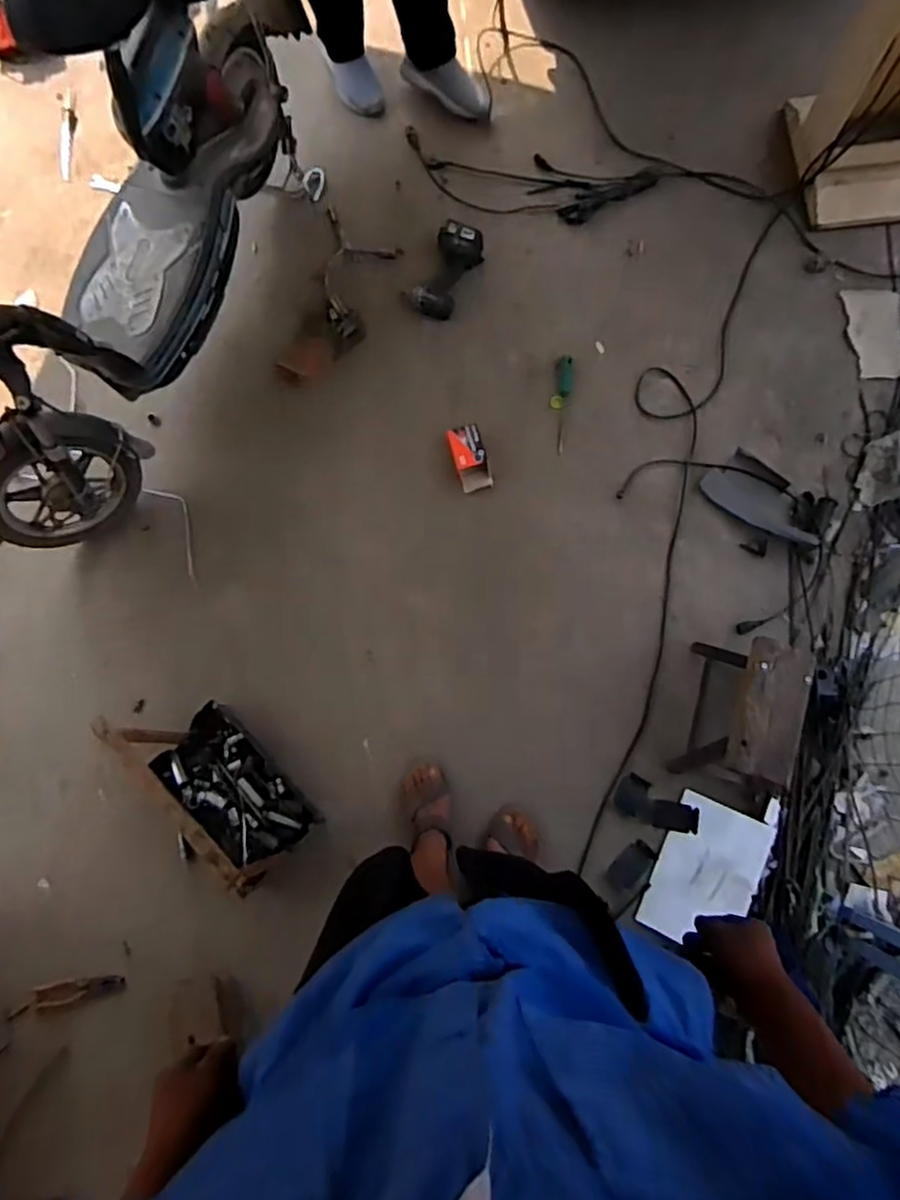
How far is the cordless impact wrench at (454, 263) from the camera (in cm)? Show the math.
Edges: (471, 226), (424, 317)
Actual size across the view ≈ 25.1 cm
Size in pixels = √((471 − 424)² + (317 − 226)²) = 102 px
Focal length ≈ 650 px
Depth = focal length × actual size ÷ size in pixels = 650 × 25.1 ÷ 102 = 160.0 cm
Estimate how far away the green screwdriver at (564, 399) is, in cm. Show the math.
Edges: (560, 357), (560, 454)
Actual size across the view ≈ 23.5 cm
Size in pixels = 454 − 357 = 97 px
Depth = focal length × actual size ÷ size in pixels = 650 × 23.5 ÷ 97 = 157.5 cm
